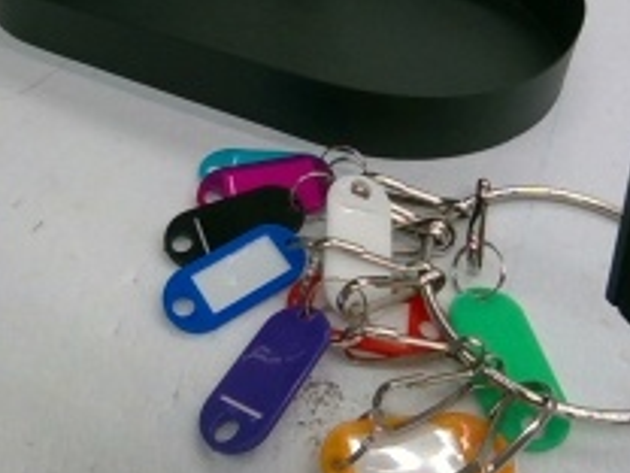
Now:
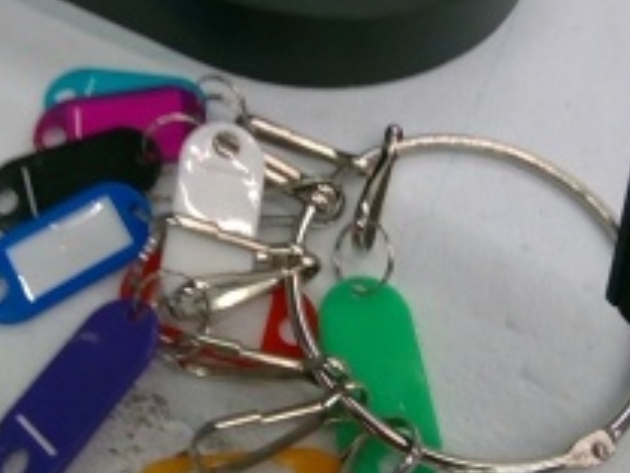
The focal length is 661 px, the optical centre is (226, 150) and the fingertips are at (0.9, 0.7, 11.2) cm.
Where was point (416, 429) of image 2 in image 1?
[547, 390]
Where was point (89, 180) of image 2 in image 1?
[248, 224]
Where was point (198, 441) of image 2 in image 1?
[378, 400]
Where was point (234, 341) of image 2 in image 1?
[391, 328]
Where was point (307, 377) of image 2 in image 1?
[452, 357]
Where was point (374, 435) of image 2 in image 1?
[514, 395]
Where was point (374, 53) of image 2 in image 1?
[455, 127]
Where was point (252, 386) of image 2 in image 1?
[405, 371]
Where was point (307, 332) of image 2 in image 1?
[445, 322]
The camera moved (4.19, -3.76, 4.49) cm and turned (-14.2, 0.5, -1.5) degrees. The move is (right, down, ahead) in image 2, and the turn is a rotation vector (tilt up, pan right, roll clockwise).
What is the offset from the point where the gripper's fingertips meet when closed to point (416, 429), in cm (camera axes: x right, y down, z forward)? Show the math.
Same point in image 1: (547, 390)
Lens distortion: small
Without the rotation = (547, 390) rotated by (14.2, -0.5, 1.5) degrees = (518, 224)
Parallax in y = 224 - 429 = -205 px
Pixels from centre = 224 - 150 = 74 px
Depth = (focal length * move down - pixels from centre * move ahead) / parallax = (661 * (-3.76) - 74 * 4.49) / (-205) = (-2485.36 - 332.26) / (-205) = -2817.62 / (-205) = 13.7 cm
Right of the camera = (x - centre x) * depth / focal length = (416 - 226) * 13.7 / 661 = 3.9 cm
Down from the camera = (y - centre y) * depth / focal length = (429 - 150) * 13.7 / 661 = 5.8 cm
Offset = (right, down, depth) - fingertips = (3.9, 5.8, 13.7) - (0.9, 0.7, 11.2) = (3.0, 5.1, 2.5) cm
If I closed now, would that point be between the fingertips? no
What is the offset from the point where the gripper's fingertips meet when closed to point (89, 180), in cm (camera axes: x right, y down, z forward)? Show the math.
Same point in image 1: (248, 224)
Lens distortion: small
Without the rotation = (248, 224) rotated by (14.2, -0.5, 1.5) degrees = (242, 60)
Parallax in x = 242 - 89 = 153 px
Pixels from centre = 242 - 226 = 16 px
Depth = (focal length * move right - pixels from centre * move ahead) / parallax = (661 * 4.19 - 16 * 4.49) / 153 = (2769.59 - 71.84) / 153 = 2697.75 / 153 = 17.6 cm
Right of the camera = (x - centre x) * depth / focal length = (89 - 226) * 17.6 / 661 = -3.6 cm
Down from the camera = (y - centre y) * depth / focal length = (180 - 150) * 17.6 / 661 = 0.8 cm
Offset = (right, down, depth) - fingertips = (-3.6, 0.8, 17.6) - (0.9, 0.7, 11.2) = (-4.5, 0.1, 6.4) cm
If I closed now, would that point be between the fingertips? no
